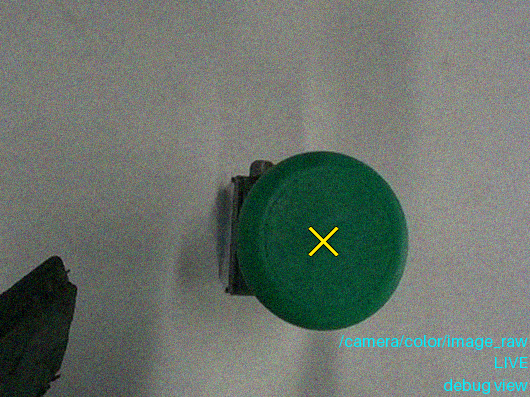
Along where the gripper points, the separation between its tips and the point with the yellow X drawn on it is 15 millimetres.
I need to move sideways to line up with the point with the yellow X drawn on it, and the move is 6 millimetres to the right.
